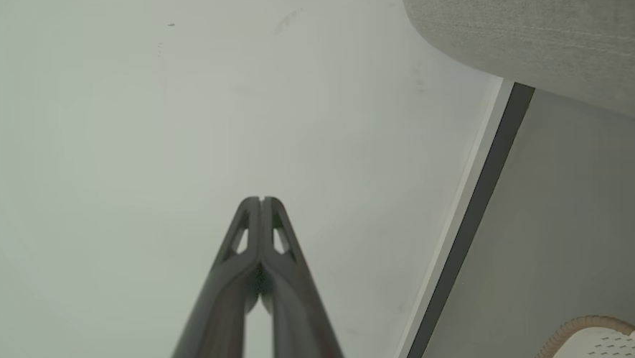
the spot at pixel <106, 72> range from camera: 0.483 m
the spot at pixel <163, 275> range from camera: 0.645 m
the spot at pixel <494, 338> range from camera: 0.684 m
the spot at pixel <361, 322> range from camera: 0.787 m
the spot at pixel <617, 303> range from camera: 0.486 m
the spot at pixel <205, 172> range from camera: 0.577 m
